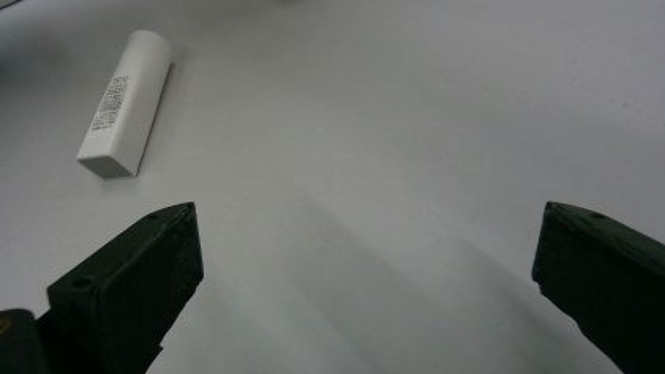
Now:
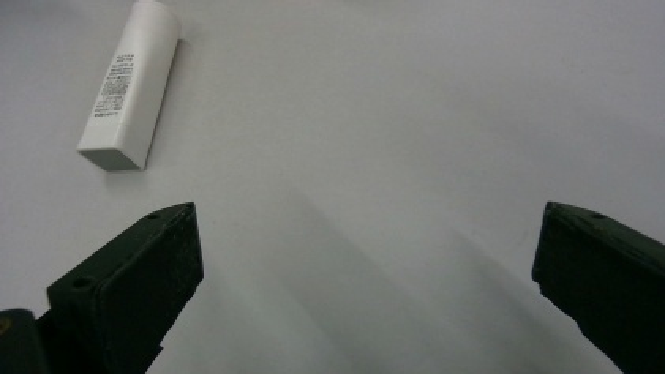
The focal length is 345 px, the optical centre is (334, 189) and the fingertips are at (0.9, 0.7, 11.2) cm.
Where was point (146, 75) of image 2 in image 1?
[139, 93]
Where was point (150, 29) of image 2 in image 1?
[143, 54]
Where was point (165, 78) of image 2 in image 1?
[157, 95]
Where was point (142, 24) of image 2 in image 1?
[137, 50]
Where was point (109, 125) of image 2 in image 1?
[104, 136]
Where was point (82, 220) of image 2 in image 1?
[80, 221]
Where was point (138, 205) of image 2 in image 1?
[131, 208]
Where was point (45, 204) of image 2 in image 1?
[49, 210]
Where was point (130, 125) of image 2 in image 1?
[122, 136]
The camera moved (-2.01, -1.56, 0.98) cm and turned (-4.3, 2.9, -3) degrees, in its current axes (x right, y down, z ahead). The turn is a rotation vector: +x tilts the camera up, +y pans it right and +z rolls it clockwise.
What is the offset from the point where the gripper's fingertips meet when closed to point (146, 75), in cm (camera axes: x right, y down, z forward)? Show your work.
Match in image 1: (139, 93)
Lens distortion: small
With the camera's turn undone = (139, 93) rotated by (4.3, -2.9, 3) degrees = (116, 50)
Disparity in x = 116 - 146 = -30 px
Pixels from centre = 116 - 334 = -218 px
Depth = (focal length * move right - pixels from centre * move ahead) / disparity = (345 * (-2.01) - (-218) * 0.98) / (-30) = (-693.45 - (-213.64)) / (-30) = -479.81 / (-30) = 16.0 cm
Right of the camera = (x - centre x) * depth / focal length = (146 - 334) * 16.0 / 345 = -8.7 cm
Down from the camera = (y - centre y) * depth / focal length = (75 - 189) * 16.0 / 345 = -5.3 cm
Offset = (right, down, depth) - fingertips = (-8.7, -5.3, 16.0) - (0.9, 0.7, 11.2) = (-9.6, -6.0, 4.8) cm
Between the fingers? no
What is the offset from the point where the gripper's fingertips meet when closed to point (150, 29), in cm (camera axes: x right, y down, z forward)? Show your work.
Match in image 1: (143, 54)
Lens distortion: small
With the camera's turn undone = (143, 54) rotated by (4.3, -2.9, 3) degrees = (121, 7)
Disparity in x = 121 - 150 = -29 px
Pixels from centre = 121 - 334 = -213 px
Depth = (focal length * move right - pixels from centre * move ahead) / disparity = (345 * (-2.01) - (-213) * 0.98) / (-29) = (-693.45 - (-208.74)) / (-29) = -484.71 / (-29) = 16.7 cm
Right of the camera = (x - centre x) * depth / focal length = (150 - 334) * 16.7 / 345 = -8.9 cm
Down from the camera = (y - centre y) * depth / focal length = (29 - 189) * 16.7 / 345 = -7.7 cm
Offset = (right, down, depth) - fingertips = (-8.9, -7.7, 16.7) - (0.9, 0.7, 11.2) = (-9.8, -8.4, 5.5) cm
Between the fingers? no
